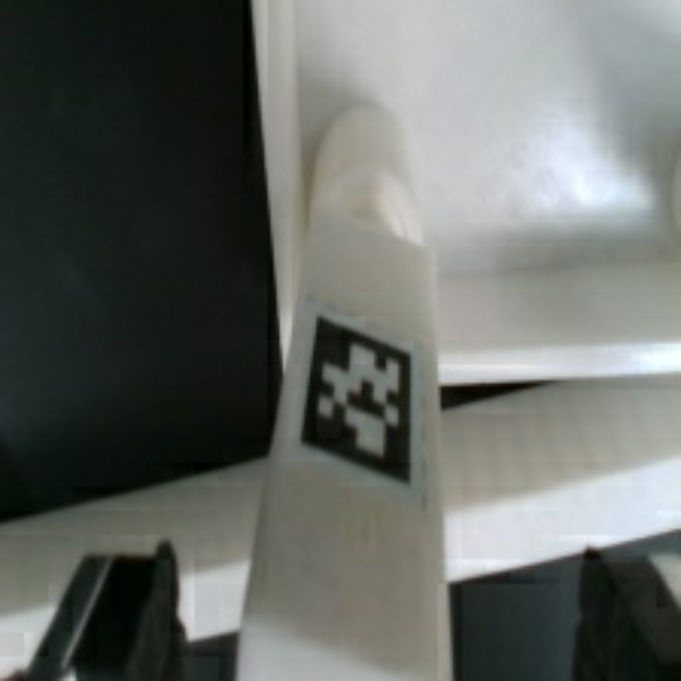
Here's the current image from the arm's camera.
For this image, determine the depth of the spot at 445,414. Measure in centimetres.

18.8 centimetres.

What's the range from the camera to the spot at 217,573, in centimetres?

17.3 centimetres.

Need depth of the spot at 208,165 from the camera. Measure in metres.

0.156 metres.

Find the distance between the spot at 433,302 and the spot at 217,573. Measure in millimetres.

106 millimetres.

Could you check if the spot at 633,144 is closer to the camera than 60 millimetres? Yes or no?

No.

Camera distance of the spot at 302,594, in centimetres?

7.3 centimetres.

